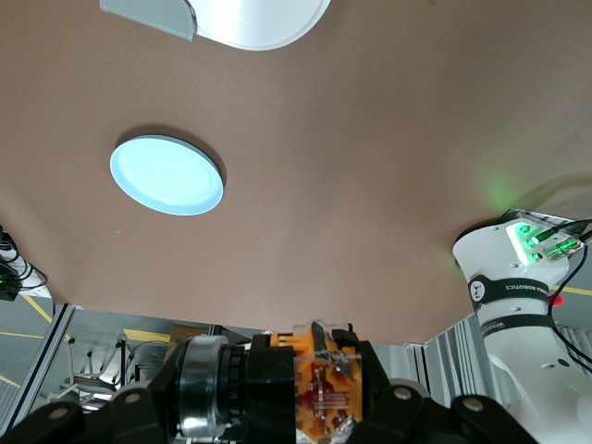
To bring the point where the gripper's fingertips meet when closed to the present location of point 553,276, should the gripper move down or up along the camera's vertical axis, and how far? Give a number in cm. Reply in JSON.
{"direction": "down", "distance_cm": 3.3}

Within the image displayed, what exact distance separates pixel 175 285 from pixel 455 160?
2.441 feet

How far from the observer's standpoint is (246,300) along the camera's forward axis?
39.50 inches

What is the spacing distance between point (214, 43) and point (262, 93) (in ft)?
0.281

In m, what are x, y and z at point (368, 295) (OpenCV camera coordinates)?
(0.186, 0.190, 0.942)

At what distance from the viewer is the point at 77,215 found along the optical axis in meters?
0.721

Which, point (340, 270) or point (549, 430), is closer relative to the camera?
point (549, 430)

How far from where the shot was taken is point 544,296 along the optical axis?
1.955 feet

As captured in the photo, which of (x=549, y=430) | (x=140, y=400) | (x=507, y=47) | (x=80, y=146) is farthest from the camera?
(x=80, y=146)

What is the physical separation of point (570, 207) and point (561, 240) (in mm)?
60

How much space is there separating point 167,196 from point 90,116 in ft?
0.611

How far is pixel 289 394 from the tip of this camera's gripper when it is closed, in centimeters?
4.6

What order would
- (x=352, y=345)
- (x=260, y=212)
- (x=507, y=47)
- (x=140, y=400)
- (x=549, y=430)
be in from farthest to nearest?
(x=260, y=212) > (x=549, y=430) > (x=507, y=47) > (x=352, y=345) > (x=140, y=400)

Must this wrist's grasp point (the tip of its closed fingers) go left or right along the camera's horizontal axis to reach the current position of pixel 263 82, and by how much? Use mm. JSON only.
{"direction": "left", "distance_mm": 34}

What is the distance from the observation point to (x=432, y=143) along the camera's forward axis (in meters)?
0.529

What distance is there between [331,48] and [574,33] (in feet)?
0.887

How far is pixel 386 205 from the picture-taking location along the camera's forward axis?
64.8 cm

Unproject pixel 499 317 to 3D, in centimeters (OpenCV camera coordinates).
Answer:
(33.5, 15.7, 59.2)

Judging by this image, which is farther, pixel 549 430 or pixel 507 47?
pixel 549 430

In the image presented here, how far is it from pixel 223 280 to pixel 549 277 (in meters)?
0.700

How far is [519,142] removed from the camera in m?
0.520

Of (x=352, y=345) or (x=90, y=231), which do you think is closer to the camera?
(x=352, y=345)

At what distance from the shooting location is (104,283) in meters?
0.967

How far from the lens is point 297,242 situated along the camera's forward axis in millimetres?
757

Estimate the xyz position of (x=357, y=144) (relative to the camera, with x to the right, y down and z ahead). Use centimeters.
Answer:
(8.9, -11.8, 53.8)

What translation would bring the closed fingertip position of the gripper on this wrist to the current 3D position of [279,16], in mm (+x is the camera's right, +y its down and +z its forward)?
(-2, -209, 92)

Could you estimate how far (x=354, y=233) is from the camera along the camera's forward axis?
0.721m
